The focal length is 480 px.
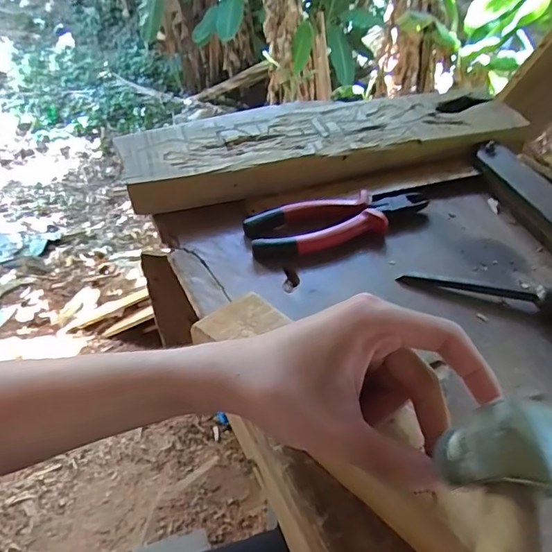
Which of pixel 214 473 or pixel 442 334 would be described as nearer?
pixel 442 334

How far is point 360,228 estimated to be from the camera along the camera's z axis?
458 mm

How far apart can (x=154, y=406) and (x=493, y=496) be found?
0.185m

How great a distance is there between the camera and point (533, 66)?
754mm

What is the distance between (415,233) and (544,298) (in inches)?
5.10

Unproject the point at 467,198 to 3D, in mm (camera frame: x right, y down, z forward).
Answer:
(206, -83, 516)

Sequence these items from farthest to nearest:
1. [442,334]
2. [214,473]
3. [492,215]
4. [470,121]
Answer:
[214,473] → [470,121] → [492,215] → [442,334]

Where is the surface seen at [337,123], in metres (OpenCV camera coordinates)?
(0.071, -0.176, 0.556)

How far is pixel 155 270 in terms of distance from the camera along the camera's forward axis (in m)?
0.968

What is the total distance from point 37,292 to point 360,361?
2.608m

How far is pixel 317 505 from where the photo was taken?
0.291 m

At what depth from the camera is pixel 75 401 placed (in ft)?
0.936

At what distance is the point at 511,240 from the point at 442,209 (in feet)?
0.240

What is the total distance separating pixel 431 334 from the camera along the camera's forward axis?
247 mm

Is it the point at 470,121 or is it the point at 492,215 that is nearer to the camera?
the point at 492,215

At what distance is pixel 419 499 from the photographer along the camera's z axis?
25.7 cm

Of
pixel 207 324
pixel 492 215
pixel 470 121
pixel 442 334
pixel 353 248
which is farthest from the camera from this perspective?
pixel 470 121

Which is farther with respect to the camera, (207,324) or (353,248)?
(353,248)

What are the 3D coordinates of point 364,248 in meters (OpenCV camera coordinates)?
(0.083, -0.026, 0.450)

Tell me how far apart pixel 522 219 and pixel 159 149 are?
378mm

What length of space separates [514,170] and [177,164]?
0.354m

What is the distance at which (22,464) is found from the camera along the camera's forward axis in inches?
12.85

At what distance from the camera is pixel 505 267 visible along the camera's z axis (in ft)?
1.452
